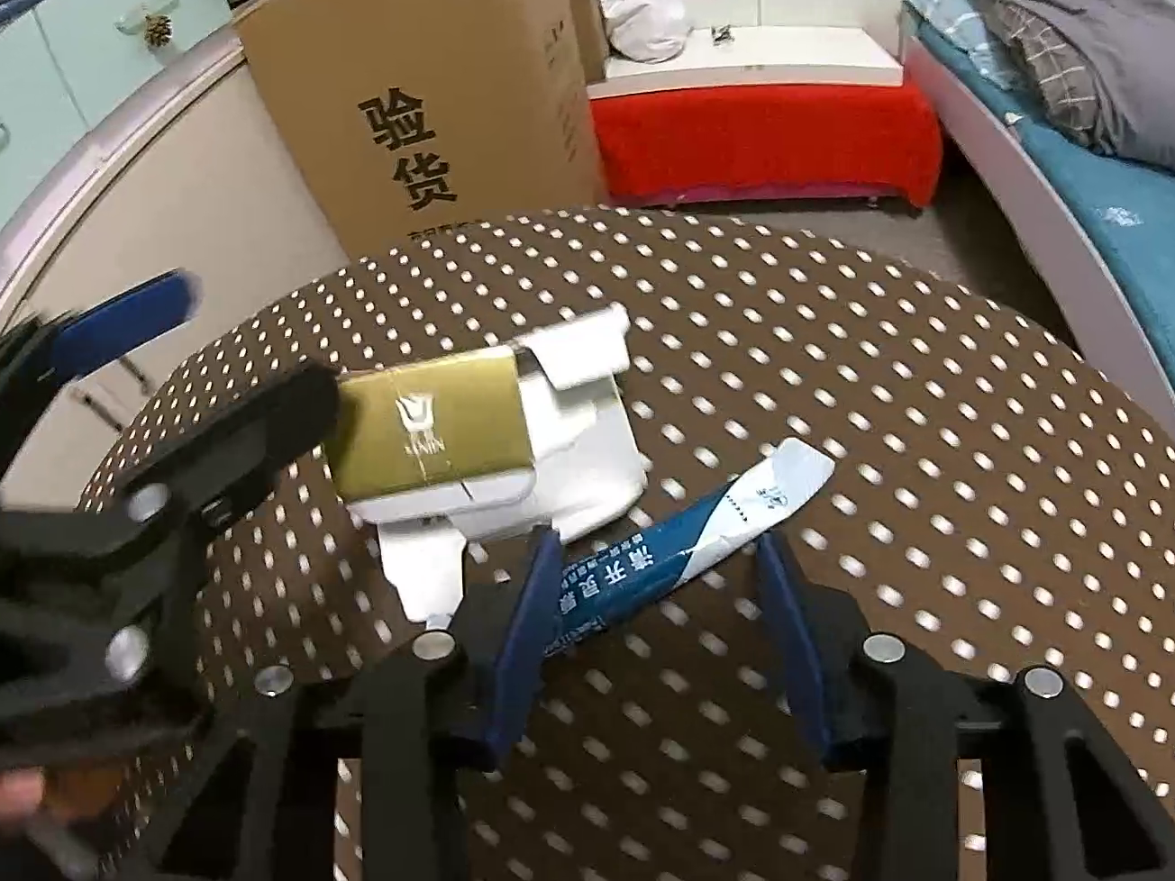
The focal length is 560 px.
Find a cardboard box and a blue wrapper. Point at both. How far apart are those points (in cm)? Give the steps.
Cardboard box: at (587, 13), depth: about 90.2 cm
Blue wrapper: at (607, 586), depth: about 11.6 cm
Gap across the image: about 82.9 cm
Depth gap = 90.2 - 11.6 = 78.6 cm
Total distance = sqrt(gap across the image^2 + depth gap^2) = sqrt(82.9^2 + 78.6^2) = 114.2 cm
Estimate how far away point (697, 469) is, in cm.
14.1
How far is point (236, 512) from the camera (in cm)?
7.3
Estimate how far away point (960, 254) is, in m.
1.15
